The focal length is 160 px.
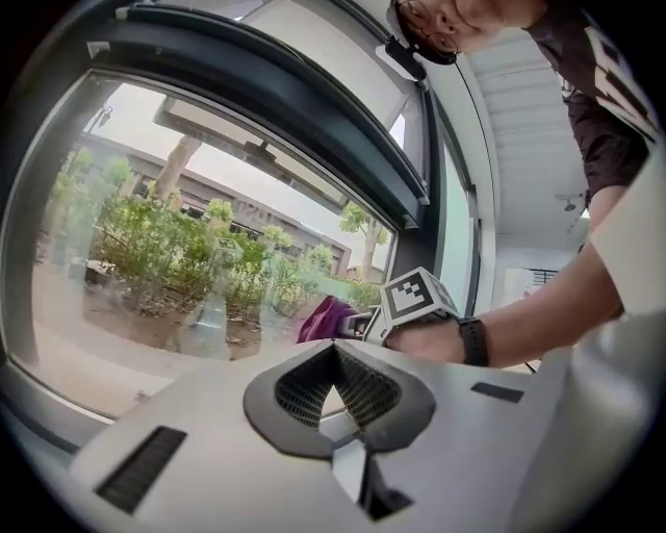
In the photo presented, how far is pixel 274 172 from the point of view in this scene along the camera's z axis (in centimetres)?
25.1

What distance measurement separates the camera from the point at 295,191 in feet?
0.918

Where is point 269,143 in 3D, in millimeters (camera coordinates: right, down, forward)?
(-113, -215, 224)

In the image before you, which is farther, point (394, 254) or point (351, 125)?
point (394, 254)

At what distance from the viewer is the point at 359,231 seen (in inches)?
14.96

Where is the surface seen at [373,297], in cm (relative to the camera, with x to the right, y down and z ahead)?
(10.9, 8.8, 42.1)

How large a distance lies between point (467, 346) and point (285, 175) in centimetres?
36.0

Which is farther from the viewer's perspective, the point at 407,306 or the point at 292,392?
the point at 407,306

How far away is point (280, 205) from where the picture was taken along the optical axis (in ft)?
0.885

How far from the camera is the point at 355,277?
38.5 cm

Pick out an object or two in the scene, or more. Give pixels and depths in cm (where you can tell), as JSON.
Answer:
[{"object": "cloth", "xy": [325, 320], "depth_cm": 26.8}, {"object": "glass", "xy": [156, 229]}]

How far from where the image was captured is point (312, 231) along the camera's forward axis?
1.030 ft

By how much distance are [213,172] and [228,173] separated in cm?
2.4

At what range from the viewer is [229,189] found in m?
0.216

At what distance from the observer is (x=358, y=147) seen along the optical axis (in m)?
0.231

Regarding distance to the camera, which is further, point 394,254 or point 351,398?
point 394,254

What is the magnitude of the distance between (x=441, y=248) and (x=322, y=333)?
36.3cm

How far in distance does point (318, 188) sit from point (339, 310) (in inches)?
9.58
